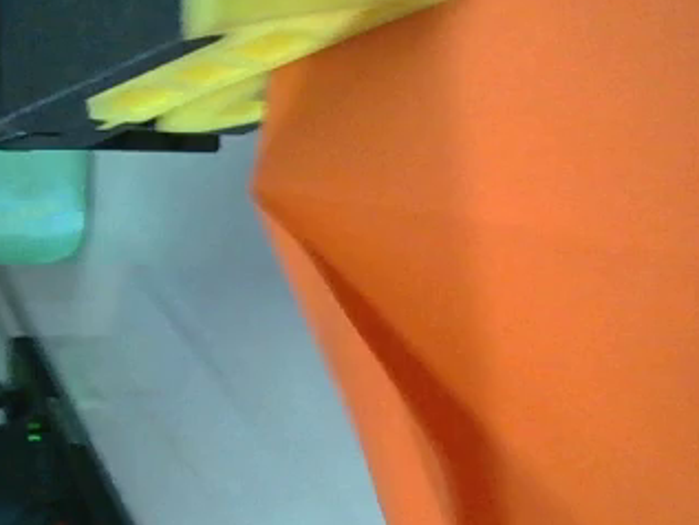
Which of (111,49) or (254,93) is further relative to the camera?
(254,93)

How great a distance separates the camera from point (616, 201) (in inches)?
4.69

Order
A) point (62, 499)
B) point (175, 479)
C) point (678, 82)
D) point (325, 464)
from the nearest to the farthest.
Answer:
point (678, 82) < point (325, 464) < point (175, 479) < point (62, 499)

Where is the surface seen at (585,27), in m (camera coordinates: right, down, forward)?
(0.032, -0.032, 0.119)

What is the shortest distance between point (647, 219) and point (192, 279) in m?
0.213

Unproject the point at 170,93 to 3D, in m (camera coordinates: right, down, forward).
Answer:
(-0.026, -0.025, 0.138)

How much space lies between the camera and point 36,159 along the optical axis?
0.400 metres

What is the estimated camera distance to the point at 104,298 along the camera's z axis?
396mm

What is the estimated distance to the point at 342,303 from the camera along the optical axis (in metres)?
0.147

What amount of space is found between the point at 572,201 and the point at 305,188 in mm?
46

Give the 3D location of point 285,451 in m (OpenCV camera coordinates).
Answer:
(-0.018, 0.054, 0.249)

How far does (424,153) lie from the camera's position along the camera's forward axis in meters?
0.135

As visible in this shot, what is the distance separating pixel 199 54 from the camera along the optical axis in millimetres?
121

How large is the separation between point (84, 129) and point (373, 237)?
49mm

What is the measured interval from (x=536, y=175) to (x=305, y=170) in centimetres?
4.0

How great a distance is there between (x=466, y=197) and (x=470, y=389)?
0.031m

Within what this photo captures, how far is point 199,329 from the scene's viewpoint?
304mm

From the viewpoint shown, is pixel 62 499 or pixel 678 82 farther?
pixel 62 499

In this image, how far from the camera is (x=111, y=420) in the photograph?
1.292 ft

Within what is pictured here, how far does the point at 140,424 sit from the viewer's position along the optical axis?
35.9 cm

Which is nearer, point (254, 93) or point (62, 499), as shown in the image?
point (254, 93)

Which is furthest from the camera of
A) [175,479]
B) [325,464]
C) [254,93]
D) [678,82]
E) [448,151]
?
[175,479]

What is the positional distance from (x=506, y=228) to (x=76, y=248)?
1.089ft
